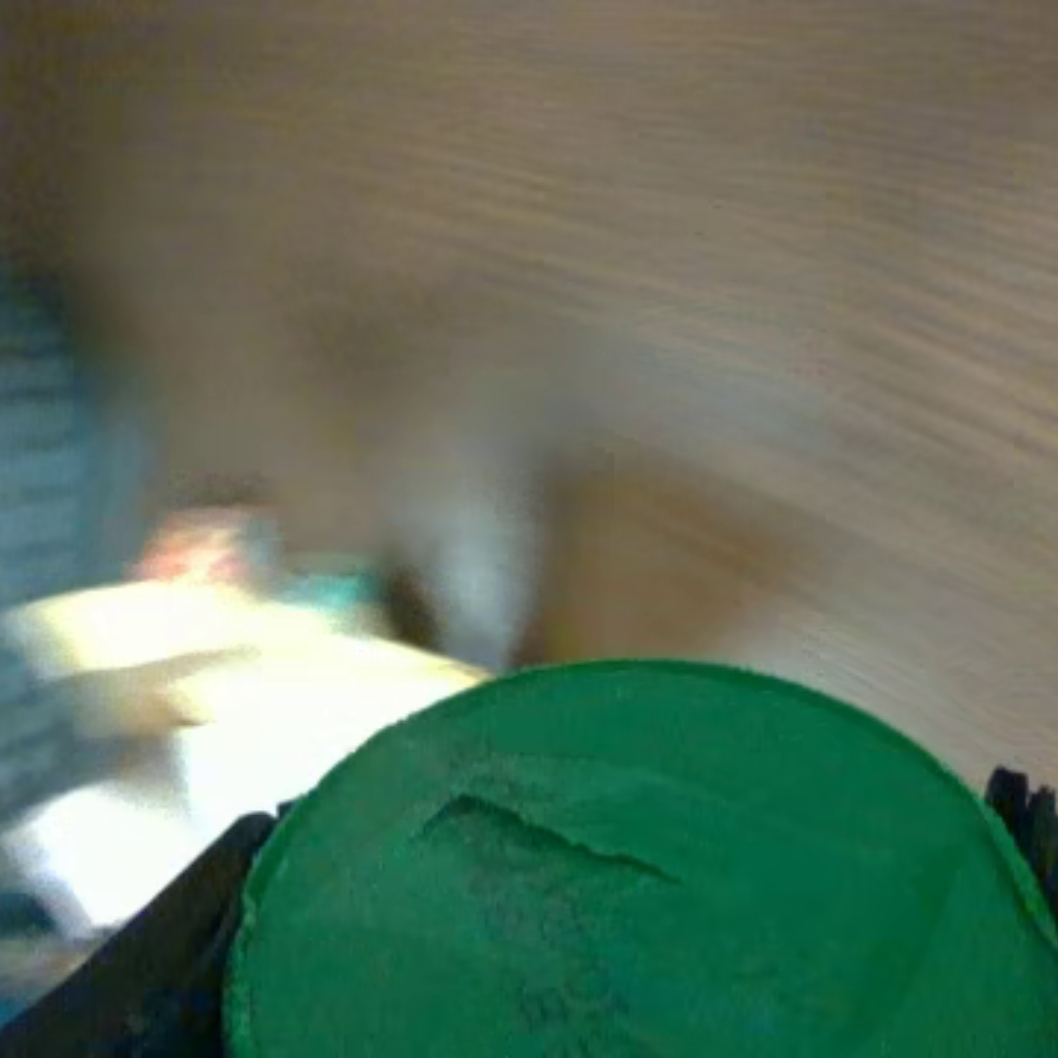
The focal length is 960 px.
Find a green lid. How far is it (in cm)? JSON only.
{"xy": [642, 856], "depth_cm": 7.5}
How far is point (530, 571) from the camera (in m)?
0.319
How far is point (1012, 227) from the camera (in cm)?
20.4
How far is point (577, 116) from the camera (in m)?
0.283
